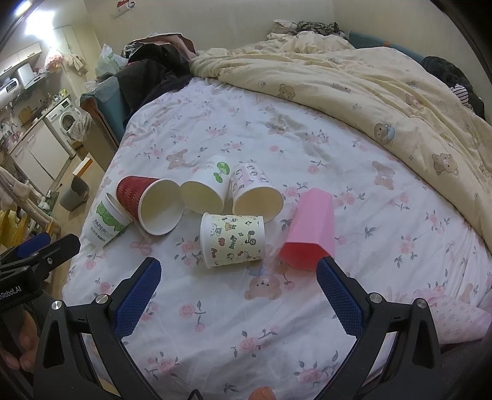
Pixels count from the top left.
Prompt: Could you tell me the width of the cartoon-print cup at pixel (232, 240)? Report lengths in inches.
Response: 2.8 inches

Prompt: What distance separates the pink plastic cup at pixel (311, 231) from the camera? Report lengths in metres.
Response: 0.192 metres

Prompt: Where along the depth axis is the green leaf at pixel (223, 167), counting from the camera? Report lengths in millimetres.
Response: 287 millimetres

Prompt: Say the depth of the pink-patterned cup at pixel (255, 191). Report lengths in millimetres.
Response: 229 millimetres

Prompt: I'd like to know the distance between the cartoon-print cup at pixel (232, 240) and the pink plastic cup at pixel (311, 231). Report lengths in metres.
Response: 0.086 metres

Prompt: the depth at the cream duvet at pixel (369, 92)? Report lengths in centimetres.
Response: 35.7 centimetres

